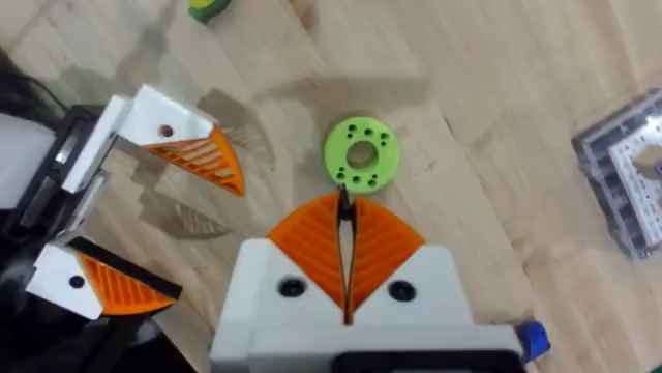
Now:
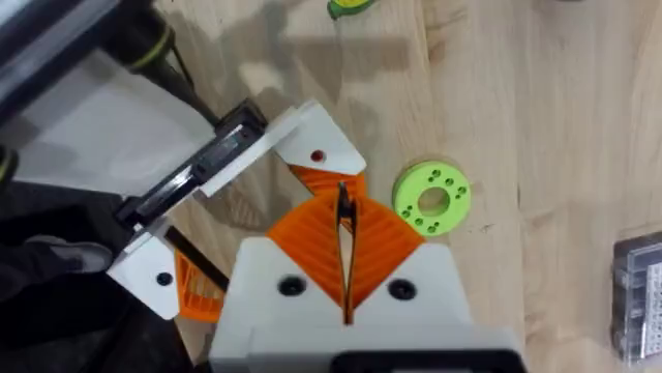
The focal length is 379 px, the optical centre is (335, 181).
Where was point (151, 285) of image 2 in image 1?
[66, 289]
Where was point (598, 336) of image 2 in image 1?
[599, 241]
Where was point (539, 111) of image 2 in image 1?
[431, 37]
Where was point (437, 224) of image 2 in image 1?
[375, 176]
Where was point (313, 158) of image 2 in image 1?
[165, 133]
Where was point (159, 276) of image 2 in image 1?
[71, 279]
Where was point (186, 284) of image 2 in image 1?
[103, 284]
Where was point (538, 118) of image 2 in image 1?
[433, 44]
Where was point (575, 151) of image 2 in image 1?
[485, 63]
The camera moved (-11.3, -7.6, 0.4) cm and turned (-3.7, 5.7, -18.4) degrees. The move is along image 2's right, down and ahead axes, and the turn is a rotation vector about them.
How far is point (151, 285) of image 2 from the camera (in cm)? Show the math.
Match in image 1: (66, 289)
Lens distortion: small
With the camera's turn undone = (66, 289) rotated by (3.7, -5.7, 18.4) degrees = (-11, 169)
Disparity in x = -11 − 151 = -162 px
Pixels from centre = -11 − 335 = -346 px
Depth = (focal length × move right − pixels from centre × move ahead) / disparity = (379 × (-11.3) − (-346) × 0.4) / (-162) = (-4282.7 − (-138.4)) / (-162) = -4144.3 / (-162) = 25.6 cm
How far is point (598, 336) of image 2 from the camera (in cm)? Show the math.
Match in image 1: (599, 241)
Lens distortion: small
With the camera's turn undone = (599, 241) rotated by (3.7, -5.7, 18.4) degrees = (518, 282)
Disparity in x = 518 − 598 = -80 px
Pixels from centre = 518 − 335 = 183 px
Depth = (focal length × move right − pixels from centre × move ahead) / disparity = (379 × (-11.3) − 183 × 0.4) / (-80) = (-4282.7 − 73.2) / (-80) = -4355.9 / (-80) = 54.4 cm
